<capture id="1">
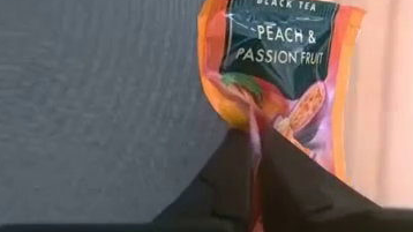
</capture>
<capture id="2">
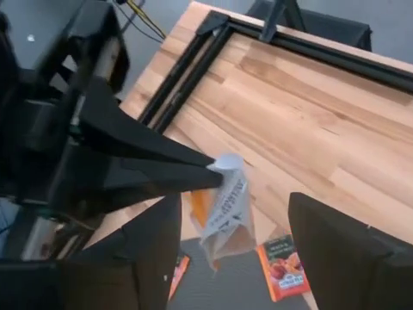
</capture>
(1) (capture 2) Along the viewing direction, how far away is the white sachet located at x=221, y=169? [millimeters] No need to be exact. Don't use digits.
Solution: One hundred forty-two millimetres
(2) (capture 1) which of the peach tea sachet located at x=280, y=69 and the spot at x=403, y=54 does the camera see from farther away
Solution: The spot at x=403, y=54
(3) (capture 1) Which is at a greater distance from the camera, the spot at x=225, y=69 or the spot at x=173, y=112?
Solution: The spot at x=173, y=112
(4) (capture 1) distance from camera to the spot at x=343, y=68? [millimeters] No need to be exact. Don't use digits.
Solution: One hundred twenty-one millimetres
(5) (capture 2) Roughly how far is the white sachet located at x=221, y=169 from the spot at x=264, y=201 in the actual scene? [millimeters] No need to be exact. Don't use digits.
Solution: Three hundred five millimetres
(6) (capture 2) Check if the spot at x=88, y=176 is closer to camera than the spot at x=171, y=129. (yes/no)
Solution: Yes
